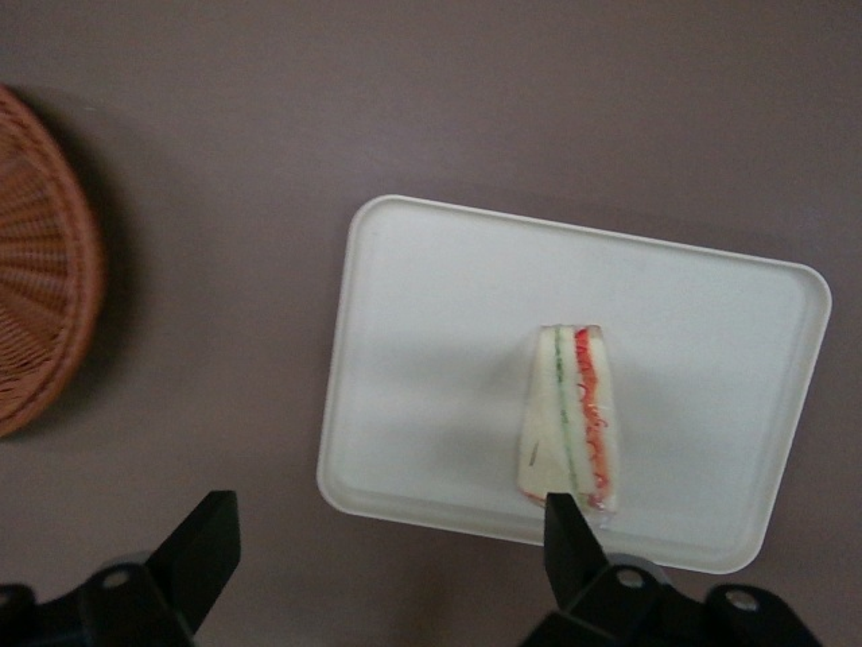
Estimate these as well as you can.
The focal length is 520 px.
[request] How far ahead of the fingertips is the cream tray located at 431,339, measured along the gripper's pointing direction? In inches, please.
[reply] 10.3 inches
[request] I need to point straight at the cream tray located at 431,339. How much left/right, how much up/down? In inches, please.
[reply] right 0.4 inches and up 0.1 inches
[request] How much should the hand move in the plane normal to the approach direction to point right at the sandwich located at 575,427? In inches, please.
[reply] right 5.0 inches and down 2.7 inches
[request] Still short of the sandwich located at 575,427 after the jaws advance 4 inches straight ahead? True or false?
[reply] true
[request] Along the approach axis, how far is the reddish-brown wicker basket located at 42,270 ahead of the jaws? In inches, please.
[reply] 10.3 inches
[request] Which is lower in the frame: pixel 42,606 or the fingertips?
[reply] pixel 42,606
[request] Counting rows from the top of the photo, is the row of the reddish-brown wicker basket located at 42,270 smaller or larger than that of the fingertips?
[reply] smaller
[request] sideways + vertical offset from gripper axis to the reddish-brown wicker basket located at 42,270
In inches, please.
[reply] left 11.7 inches and up 2.3 inches
